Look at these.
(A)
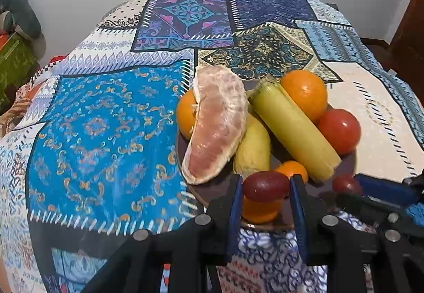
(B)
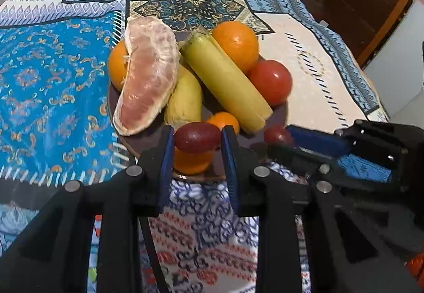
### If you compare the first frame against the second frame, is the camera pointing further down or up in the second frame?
down

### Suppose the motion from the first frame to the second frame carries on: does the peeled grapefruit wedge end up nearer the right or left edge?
left

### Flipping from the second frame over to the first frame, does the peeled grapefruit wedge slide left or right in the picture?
right

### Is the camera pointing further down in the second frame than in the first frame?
yes

